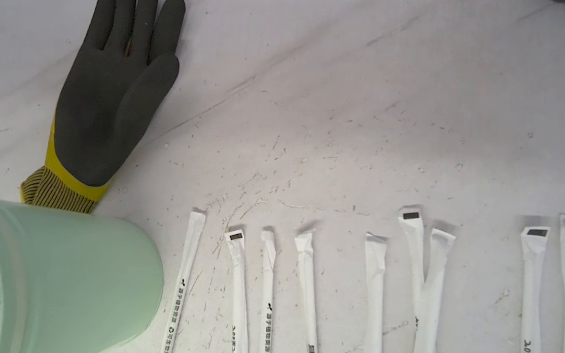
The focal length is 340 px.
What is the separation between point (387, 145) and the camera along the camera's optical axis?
281mm

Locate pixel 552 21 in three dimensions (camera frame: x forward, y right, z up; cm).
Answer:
(28.8, 18.9, 10.2)

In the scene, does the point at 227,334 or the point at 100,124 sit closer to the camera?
the point at 227,334

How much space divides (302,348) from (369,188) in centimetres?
12.4

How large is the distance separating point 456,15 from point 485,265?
17.5 cm

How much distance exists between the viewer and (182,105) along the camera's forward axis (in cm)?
30.5

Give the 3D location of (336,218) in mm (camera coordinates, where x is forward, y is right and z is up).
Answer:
(274, 39, -31)

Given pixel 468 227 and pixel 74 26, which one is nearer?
pixel 468 227

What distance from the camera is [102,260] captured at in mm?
199

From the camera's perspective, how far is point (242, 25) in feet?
1.029

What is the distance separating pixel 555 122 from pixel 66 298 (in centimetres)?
33.2

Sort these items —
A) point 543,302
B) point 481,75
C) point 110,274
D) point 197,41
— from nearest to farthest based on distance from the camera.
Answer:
point 110,274
point 543,302
point 481,75
point 197,41

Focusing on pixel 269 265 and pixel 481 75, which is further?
pixel 481 75

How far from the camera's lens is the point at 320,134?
28.8 centimetres

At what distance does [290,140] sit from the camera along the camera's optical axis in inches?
11.39

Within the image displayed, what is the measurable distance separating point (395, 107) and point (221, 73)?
0.147 meters

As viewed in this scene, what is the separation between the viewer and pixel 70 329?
0.164 meters

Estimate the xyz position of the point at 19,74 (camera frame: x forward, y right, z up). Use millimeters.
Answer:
(332, -282, 103)

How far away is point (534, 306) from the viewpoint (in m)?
0.248

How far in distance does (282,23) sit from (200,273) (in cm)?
21.3

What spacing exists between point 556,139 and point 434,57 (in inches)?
3.81

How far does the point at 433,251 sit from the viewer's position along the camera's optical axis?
0.254 meters

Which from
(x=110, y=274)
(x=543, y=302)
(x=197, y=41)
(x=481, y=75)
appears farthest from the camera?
(x=197, y=41)
